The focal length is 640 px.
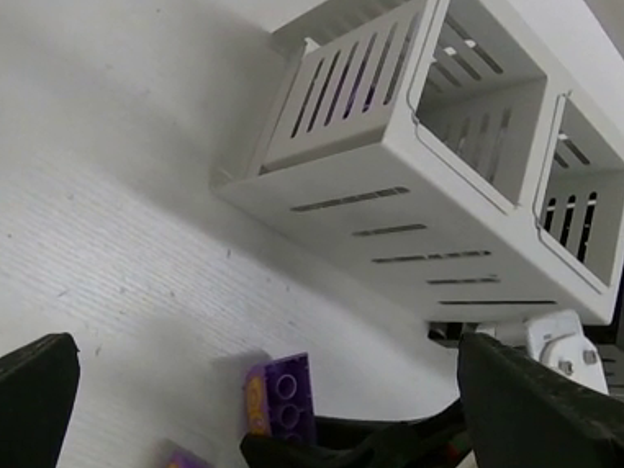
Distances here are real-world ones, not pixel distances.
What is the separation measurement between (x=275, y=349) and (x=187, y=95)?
0.147m

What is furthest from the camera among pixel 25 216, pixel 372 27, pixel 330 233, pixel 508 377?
pixel 330 233

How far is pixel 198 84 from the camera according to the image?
13.67 inches

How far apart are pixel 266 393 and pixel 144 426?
6.4 centimetres

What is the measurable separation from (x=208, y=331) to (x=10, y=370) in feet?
0.731

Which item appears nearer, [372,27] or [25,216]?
[25,216]

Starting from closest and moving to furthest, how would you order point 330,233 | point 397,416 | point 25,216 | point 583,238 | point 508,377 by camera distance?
1. point 508,377
2. point 25,216
3. point 330,233
4. point 583,238
5. point 397,416

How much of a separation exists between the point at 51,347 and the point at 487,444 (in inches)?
3.70

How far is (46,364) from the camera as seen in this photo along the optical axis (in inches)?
5.15

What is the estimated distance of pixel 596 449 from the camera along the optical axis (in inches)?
3.29

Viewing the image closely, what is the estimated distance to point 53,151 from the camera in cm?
29.3

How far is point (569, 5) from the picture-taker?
2.016 ft

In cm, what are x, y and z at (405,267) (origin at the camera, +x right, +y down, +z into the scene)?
(5.2, 1.9, 35.9)

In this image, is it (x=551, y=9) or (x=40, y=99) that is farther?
(x=551, y=9)

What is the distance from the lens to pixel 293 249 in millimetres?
377

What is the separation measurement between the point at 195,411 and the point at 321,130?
0.511 ft

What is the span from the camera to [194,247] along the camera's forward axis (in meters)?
0.334

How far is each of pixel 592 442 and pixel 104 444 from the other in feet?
0.847

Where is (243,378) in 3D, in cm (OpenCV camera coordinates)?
(-3.8, 7.9, 34.5)

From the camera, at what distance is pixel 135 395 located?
12.00 inches

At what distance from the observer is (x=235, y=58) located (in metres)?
0.364

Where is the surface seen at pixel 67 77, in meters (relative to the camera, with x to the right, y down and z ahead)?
(-0.115, -0.073, 0.301)

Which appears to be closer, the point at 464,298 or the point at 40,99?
the point at 40,99
